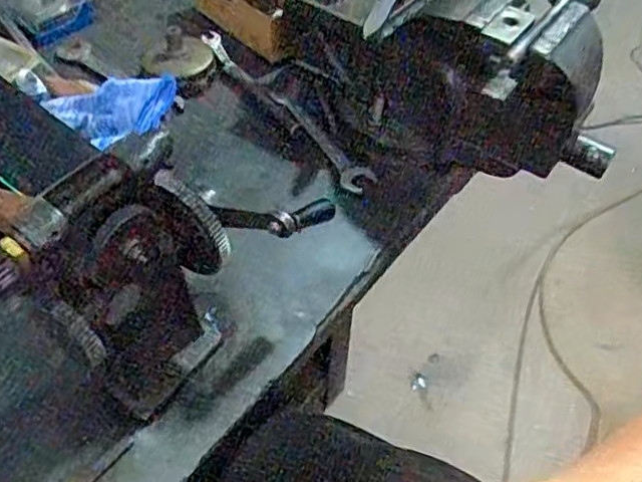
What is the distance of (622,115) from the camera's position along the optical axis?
5.095 ft

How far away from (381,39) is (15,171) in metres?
0.343

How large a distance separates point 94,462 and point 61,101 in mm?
334

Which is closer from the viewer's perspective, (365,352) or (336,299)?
(336,299)

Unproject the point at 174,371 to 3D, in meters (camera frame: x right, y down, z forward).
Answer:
(-0.103, 0.091, 0.440)

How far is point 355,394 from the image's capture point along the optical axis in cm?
106.6

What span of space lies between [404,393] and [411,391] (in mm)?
15

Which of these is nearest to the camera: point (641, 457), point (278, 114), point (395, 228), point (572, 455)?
point (641, 457)

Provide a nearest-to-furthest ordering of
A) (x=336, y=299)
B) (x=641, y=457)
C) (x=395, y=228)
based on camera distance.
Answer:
(x=641, y=457)
(x=336, y=299)
(x=395, y=228)

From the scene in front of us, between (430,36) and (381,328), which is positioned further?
(381,328)

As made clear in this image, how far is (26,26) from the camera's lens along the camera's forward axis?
72.4cm

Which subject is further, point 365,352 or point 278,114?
point 365,352

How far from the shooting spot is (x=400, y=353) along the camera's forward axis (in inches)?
45.17

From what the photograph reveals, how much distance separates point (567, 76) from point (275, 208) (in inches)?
10.62

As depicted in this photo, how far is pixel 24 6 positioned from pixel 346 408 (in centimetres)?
74.6

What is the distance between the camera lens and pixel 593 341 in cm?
120.8

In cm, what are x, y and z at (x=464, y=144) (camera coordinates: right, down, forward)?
(13.6, -9.1, 58.9)

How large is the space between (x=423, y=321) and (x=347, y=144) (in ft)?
2.117

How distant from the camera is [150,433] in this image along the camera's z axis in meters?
0.416

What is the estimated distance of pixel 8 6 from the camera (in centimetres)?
73.7

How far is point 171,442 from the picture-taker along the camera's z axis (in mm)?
417

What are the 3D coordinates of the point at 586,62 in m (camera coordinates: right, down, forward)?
(0.208, -0.140, 0.491)

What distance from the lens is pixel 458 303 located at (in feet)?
4.070
